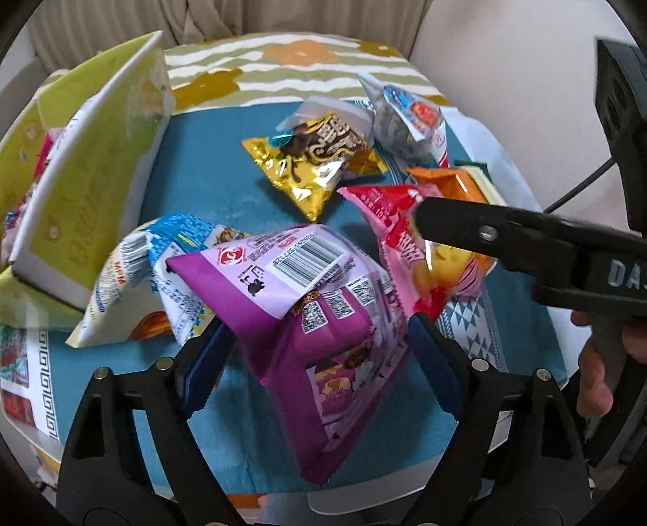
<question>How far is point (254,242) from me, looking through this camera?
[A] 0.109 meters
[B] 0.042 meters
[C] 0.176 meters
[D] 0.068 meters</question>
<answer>A</answer>
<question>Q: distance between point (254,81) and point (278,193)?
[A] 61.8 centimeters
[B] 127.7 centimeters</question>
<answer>A</answer>
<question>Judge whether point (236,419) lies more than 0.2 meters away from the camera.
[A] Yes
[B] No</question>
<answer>B</answer>
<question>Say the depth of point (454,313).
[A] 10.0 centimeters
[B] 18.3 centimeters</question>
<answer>B</answer>
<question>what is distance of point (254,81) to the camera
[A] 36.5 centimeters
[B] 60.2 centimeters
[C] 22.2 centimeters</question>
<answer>B</answer>
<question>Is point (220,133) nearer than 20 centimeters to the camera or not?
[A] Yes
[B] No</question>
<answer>B</answer>
